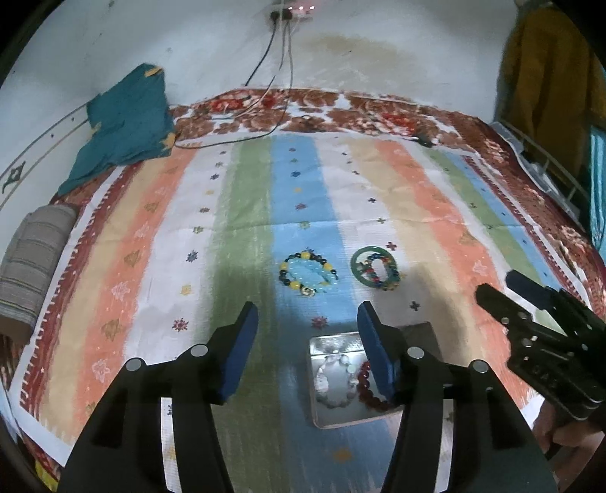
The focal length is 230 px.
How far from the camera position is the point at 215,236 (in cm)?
37.2

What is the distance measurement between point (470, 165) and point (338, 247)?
71.3cm

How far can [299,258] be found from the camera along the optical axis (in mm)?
357

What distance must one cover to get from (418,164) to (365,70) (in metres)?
0.542

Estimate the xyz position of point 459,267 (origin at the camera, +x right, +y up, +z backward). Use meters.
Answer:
(0.276, -0.032, -0.358)

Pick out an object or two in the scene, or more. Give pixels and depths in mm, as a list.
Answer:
- striped cloth (242, 212): 416 mm

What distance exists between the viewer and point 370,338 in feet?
0.294

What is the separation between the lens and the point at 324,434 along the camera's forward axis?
0.628 feet

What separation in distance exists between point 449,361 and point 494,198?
60.1 cm

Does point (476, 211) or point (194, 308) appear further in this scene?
point (476, 211)

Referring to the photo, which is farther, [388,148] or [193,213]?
[388,148]

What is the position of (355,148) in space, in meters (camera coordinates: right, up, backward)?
(0.138, 0.291, -0.617)

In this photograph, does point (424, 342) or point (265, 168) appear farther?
point (265, 168)

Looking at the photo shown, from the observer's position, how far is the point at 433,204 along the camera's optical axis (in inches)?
18.38

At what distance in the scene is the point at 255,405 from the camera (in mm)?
210

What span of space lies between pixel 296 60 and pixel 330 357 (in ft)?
3.293

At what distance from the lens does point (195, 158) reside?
545 mm

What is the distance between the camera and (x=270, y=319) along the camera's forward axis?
286 mm
